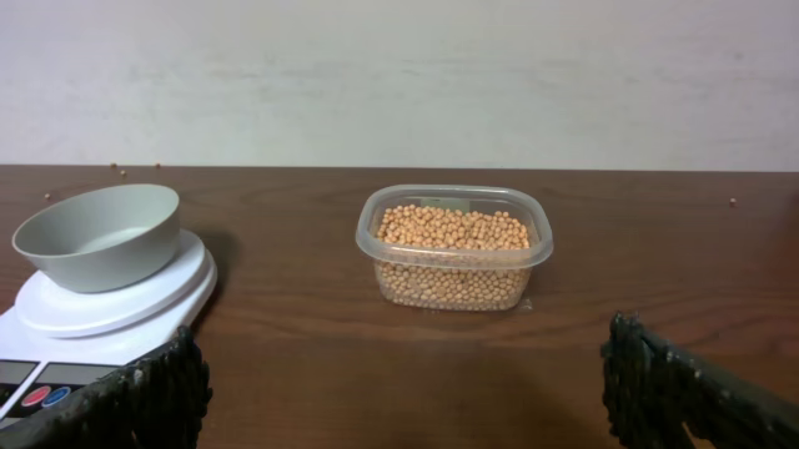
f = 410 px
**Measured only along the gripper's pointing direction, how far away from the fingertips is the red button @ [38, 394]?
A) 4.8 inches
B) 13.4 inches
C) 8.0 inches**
A

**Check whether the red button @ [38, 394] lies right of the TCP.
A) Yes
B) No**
B

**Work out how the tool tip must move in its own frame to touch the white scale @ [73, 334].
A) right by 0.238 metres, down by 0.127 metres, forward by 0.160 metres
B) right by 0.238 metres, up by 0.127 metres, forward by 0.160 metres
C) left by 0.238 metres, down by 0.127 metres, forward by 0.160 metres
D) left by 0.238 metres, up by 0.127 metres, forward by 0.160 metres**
C

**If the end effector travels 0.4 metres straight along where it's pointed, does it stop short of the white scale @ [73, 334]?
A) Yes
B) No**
B

